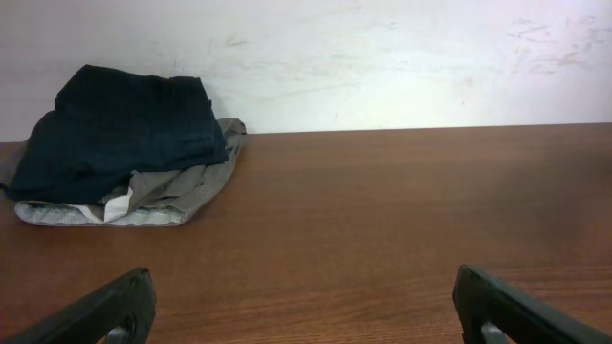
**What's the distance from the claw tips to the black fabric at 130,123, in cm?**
around 45.0 centimetres

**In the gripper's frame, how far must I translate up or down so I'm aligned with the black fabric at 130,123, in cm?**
6.1 centimetres down

